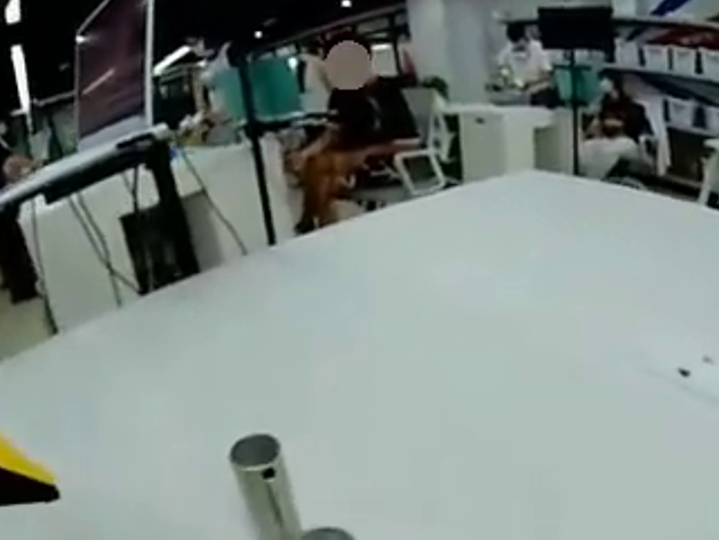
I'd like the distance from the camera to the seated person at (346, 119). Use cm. 232.2 centimeters.
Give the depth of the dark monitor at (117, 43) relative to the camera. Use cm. 55.5 centimeters.
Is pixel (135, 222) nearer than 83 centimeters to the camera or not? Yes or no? No.
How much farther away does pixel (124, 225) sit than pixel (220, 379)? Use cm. 154.8 centimeters.
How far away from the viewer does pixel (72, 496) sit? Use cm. 21.3 centimeters.
